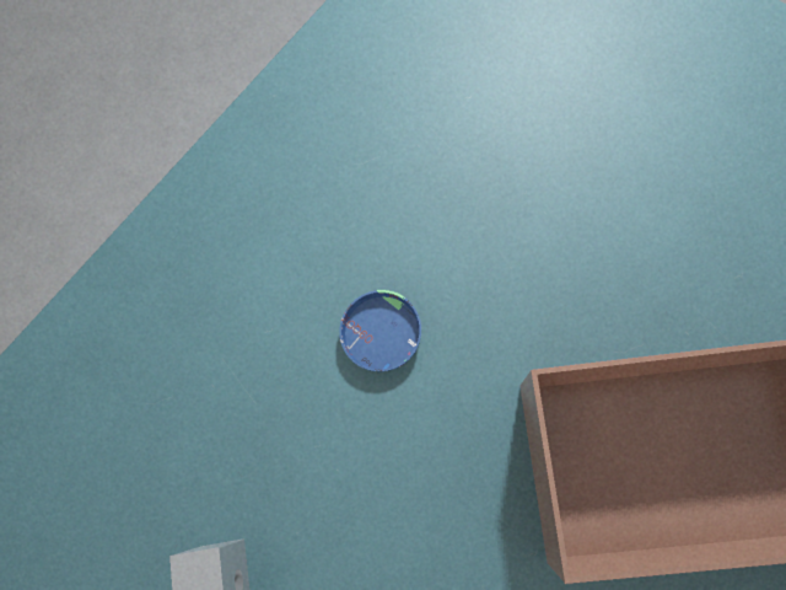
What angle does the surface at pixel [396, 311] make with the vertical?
~90 deg
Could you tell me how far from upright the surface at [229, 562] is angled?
~0 deg
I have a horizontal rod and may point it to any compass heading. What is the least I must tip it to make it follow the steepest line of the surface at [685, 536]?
~0 deg
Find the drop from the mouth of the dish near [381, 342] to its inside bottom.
~1 cm
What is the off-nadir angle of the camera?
~16 deg
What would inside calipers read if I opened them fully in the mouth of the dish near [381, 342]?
~5 cm
